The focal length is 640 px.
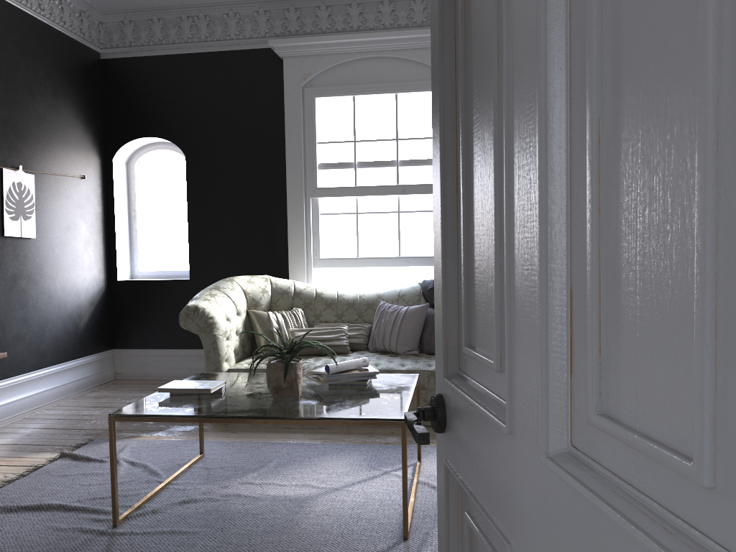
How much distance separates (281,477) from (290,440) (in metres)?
0.78

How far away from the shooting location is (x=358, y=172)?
6445 millimetres

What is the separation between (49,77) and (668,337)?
6.65 m

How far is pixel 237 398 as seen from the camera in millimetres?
3371

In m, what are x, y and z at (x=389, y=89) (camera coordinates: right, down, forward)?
(0.21, -1.98, 6.33)

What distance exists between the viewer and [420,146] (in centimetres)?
634

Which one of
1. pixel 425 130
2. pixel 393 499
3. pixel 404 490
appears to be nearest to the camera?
pixel 404 490

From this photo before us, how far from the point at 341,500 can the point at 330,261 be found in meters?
3.48

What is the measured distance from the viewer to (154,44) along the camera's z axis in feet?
22.1

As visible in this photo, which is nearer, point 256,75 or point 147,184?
point 256,75

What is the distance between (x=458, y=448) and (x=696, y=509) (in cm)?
68

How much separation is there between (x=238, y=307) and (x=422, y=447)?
85.3 inches

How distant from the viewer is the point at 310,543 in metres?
2.90

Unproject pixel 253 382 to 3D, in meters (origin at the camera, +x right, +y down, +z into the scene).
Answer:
(-0.68, 0.56, 3.81)

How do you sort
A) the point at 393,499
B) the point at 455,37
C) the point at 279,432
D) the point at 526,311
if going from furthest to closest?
the point at 279,432 → the point at 393,499 → the point at 455,37 → the point at 526,311

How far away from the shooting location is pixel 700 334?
0.49 meters

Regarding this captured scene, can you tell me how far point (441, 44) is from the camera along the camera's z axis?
3.98ft

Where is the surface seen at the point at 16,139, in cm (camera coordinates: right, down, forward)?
(-304, -129, 551)

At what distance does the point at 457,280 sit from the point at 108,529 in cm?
263

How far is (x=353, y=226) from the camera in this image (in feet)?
21.4

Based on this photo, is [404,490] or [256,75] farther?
[256,75]

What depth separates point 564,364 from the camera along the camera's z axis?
0.75 metres

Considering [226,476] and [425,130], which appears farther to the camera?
[425,130]
